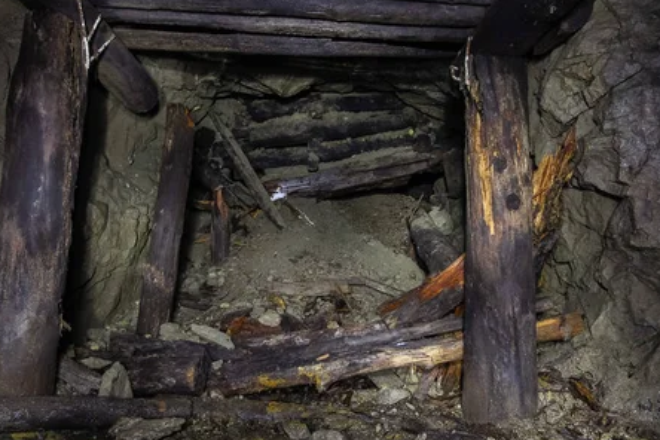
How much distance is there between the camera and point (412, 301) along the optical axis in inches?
149

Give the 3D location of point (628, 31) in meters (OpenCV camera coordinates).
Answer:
(1.51, -0.95, 2.99)

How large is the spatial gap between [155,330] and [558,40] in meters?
3.20

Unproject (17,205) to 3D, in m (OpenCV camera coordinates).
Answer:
(-1.54, -0.07, 2.65)

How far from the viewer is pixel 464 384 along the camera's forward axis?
3137mm

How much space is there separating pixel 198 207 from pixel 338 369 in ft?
10.3

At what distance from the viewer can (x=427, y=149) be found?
586 centimetres

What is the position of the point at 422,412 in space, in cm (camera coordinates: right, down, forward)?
(53, 110, 317)

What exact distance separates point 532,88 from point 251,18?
1.74 m

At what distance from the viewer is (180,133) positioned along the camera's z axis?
446cm

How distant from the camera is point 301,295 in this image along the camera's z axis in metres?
4.64

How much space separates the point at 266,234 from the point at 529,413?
3268mm

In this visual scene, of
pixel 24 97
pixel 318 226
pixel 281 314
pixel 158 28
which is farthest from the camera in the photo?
pixel 318 226

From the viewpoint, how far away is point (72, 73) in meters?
2.87

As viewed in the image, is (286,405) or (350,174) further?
(350,174)

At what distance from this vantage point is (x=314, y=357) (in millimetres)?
3376

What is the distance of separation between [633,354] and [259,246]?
11.1ft

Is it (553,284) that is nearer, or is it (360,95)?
(553,284)

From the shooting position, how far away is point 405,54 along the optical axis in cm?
364

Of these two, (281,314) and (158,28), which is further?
(281,314)

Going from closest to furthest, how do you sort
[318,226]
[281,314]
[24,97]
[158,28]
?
[24,97]
[158,28]
[281,314]
[318,226]

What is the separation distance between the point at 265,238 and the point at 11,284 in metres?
3.09

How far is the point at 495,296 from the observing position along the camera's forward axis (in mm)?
3050
